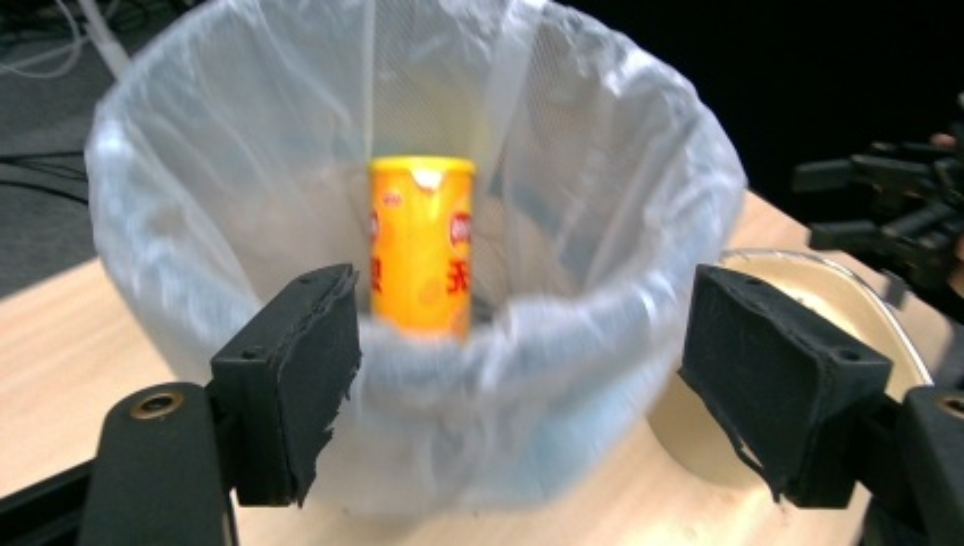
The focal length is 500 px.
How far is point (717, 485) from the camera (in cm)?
39.3
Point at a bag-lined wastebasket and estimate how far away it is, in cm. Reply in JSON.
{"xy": [283, 89], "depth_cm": 26.0}
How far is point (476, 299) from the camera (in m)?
0.420
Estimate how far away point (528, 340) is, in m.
0.138
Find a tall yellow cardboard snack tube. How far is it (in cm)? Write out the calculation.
Pixel: (419, 183)
Endpoints: (374, 247), (469, 247)
Span in pixels = 469 - 374 = 95 px
Real span ≈ 5.9 cm
Distance from the camera = focal length * real span / span in pixels = 500 * 5.9 / 95 = 31.1 cm
